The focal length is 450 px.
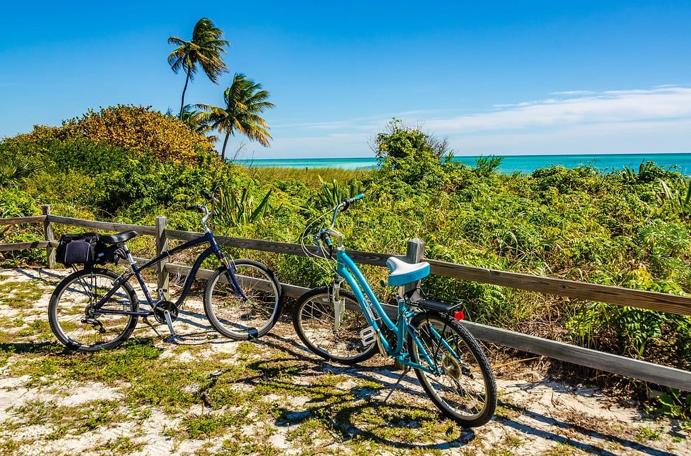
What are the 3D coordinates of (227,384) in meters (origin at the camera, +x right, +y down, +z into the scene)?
(-1.00, 1.33, 3.84)

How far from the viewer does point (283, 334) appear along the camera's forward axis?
4965 millimetres

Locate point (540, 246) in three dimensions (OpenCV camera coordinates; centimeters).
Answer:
(240, 23, 557)

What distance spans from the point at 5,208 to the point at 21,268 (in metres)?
1.54

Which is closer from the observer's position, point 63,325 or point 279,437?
point 279,437

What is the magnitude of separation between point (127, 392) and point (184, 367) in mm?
558

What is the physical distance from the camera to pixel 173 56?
32.4 meters

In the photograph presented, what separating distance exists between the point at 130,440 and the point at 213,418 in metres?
0.55

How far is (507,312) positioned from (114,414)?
3.52m

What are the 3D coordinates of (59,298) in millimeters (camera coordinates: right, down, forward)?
(-2808, 693, 4457)

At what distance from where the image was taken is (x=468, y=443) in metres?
3.08

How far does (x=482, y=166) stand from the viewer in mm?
12055

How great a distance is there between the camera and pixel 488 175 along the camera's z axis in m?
11.4

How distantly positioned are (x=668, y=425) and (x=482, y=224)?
3142 mm

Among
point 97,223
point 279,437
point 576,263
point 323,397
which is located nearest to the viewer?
point 279,437

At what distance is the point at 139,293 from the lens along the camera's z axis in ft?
21.2

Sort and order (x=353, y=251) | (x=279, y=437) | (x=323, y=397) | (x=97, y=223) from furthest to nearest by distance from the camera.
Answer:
(x=97, y=223) → (x=353, y=251) → (x=323, y=397) → (x=279, y=437)

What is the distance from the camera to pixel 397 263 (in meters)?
3.51

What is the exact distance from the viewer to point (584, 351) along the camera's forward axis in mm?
3346

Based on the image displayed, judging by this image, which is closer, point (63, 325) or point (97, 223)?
point (63, 325)

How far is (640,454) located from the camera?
9.78 ft

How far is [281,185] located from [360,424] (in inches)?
342

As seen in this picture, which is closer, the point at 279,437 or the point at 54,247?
the point at 279,437
